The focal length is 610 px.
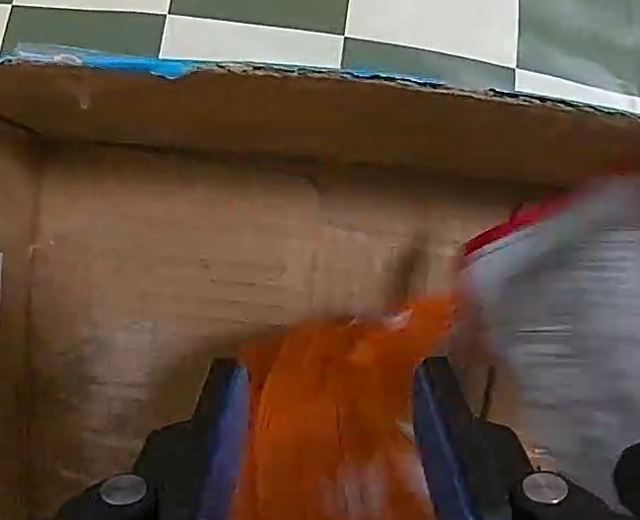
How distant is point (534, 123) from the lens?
149 mm

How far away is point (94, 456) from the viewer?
234mm

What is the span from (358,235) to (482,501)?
0.539 ft

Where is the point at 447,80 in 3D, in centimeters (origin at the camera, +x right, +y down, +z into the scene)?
(5.4, -7.5, 24.2)

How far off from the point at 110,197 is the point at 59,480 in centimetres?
12.5

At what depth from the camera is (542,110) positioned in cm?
13.6

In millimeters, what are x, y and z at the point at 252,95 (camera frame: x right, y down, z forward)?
(-17, -41, 146)

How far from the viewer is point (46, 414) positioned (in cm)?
23.2

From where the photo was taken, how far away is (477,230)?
0.238m

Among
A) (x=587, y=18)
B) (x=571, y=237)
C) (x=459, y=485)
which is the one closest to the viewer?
(x=459, y=485)

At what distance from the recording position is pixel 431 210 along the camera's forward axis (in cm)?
23.6

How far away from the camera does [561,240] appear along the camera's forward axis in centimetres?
16.7

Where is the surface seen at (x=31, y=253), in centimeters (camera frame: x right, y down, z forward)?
(-11.7, -0.1, 22.6)

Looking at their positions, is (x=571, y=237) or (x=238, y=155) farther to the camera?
(x=238, y=155)

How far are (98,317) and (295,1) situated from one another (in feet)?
0.507

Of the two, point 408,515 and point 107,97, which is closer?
point 107,97

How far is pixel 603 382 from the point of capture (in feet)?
0.487

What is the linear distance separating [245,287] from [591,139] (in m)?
0.139

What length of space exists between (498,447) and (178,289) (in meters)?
0.167

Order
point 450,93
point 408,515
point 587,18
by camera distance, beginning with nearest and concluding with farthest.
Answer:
point 450,93
point 408,515
point 587,18

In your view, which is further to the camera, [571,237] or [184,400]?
[184,400]

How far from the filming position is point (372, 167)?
23.2cm

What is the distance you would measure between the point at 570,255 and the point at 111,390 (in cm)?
18.0
